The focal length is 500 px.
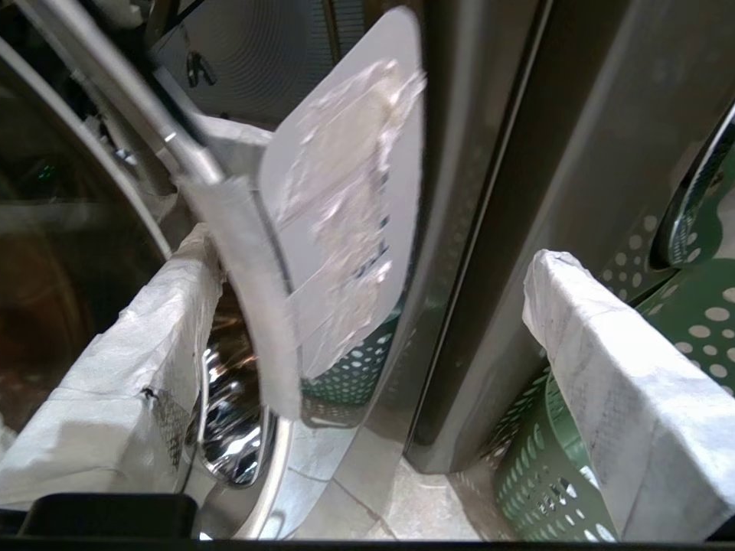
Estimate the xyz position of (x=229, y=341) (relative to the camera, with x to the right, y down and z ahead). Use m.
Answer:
(-0.059, 0.028, 0.206)

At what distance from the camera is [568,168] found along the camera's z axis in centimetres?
24.9

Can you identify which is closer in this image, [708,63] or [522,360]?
[708,63]

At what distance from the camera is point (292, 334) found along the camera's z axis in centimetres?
12.2

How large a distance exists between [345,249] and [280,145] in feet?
0.133

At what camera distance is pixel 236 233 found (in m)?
0.093

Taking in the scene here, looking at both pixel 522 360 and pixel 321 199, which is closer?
pixel 321 199

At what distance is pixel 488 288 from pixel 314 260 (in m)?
0.218

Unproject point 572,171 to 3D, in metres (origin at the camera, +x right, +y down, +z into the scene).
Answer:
(0.100, -0.051, 0.253)

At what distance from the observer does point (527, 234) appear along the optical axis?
281 mm

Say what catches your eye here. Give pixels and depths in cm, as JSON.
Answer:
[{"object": "white door tag", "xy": [338, 207], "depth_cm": 11.3}]

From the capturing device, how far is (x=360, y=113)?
104 millimetres

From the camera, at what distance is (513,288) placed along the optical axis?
1.050ft

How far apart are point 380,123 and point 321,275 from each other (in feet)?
0.123

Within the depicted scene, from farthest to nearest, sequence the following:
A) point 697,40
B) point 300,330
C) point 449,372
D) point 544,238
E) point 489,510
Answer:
point 489,510 > point 449,372 > point 544,238 > point 697,40 > point 300,330

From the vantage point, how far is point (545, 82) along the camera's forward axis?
8.22 inches

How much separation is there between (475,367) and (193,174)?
0.347 metres

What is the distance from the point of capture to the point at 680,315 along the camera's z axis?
0.541m
